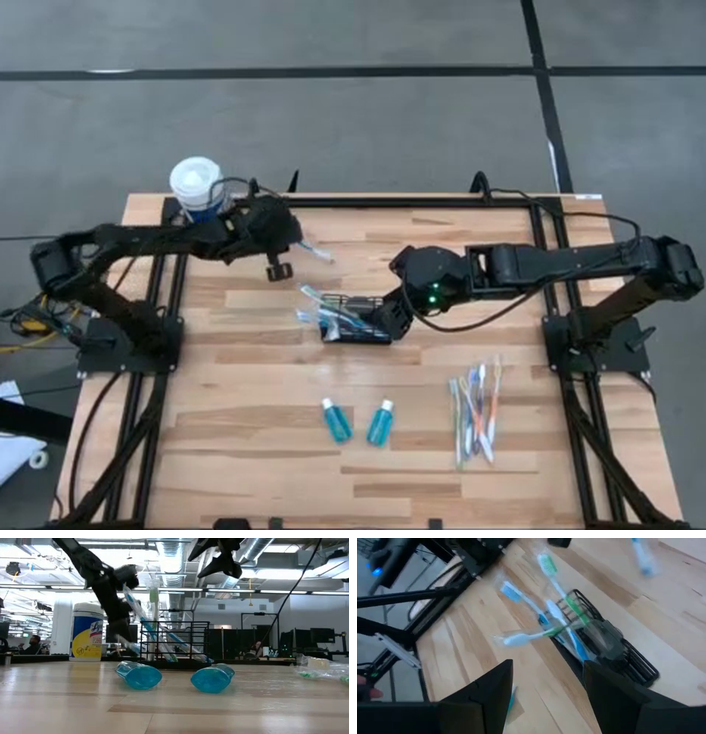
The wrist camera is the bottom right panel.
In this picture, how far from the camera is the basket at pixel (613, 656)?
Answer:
I'd say 0.214 m.
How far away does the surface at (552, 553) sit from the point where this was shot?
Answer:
Depth: 0.430 m.
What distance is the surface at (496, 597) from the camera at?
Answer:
Depth: 0.473 m.
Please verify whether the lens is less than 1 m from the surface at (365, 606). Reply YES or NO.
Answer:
YES
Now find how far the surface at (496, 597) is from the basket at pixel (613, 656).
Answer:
It's about 0.347 m.
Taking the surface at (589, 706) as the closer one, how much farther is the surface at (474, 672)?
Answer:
Around 0.139 m deeper.
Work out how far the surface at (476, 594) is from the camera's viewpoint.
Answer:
The camera is 0.516 m from the surface at (476, 594).
